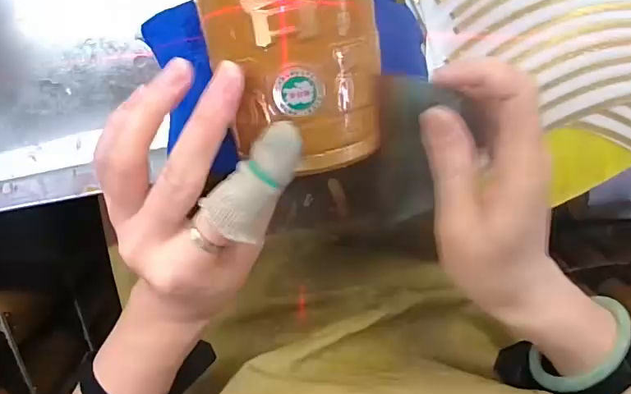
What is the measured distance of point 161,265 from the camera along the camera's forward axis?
225 millimetres

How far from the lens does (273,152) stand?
215 mm

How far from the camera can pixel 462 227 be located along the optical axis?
0.240 m

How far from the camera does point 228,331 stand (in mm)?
395

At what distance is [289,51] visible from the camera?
204mm

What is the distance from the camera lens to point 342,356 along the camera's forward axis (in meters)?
0.316

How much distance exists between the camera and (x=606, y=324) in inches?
10.61

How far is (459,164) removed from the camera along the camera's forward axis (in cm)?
23.4
